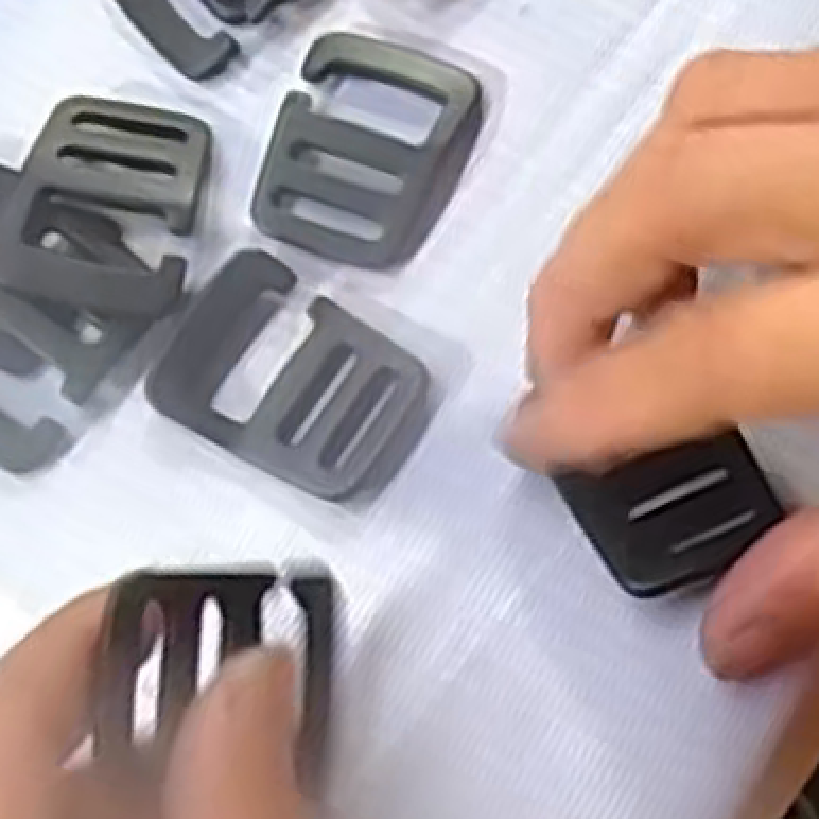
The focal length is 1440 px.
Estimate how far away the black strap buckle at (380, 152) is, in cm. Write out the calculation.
Edge pixels: (405, 46), (329, 261)
True span ≈ 4.1 cm
Span in pixels = √((405 − 329)² + (261 − 46)²) = 228 px
Depth = focal length × true span / span in pixels = 1440 × 4.1 / 228 = 25.9 cm
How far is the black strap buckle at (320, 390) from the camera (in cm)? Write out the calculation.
Edge pixels: (183, 313), (408, 458)
True span ≈ 4.6 cm
Span in pixels = √((408 − 183)² + (458 − 313)²) = 268 px
Depth = focal length × true span / span in pixels = 1440 × 4.6 / 268 = 24.7 cm
